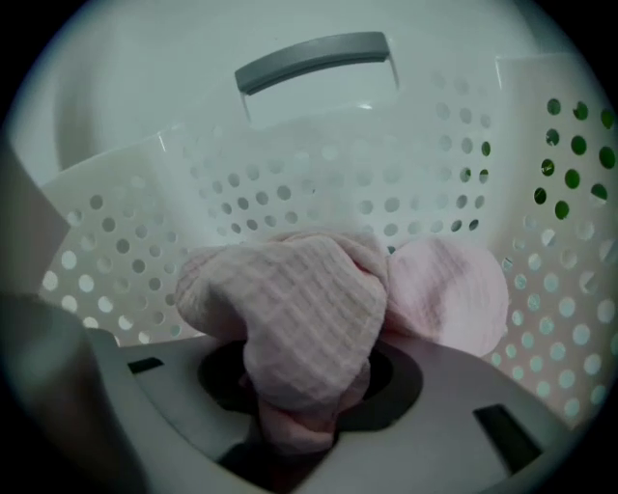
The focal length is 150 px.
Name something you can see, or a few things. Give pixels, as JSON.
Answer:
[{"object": "basket wall", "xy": [319, 183]}, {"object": "bunched pink waffle-weave cloth", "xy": [300, 309]}]

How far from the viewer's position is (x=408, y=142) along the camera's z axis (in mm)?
152

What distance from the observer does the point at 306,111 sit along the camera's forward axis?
13.8cm

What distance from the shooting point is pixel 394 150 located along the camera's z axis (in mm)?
158

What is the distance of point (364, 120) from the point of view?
13.9cm

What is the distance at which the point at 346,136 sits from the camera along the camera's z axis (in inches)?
5.95

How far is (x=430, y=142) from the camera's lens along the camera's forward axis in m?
0.148

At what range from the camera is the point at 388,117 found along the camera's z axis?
13.6 centimetres
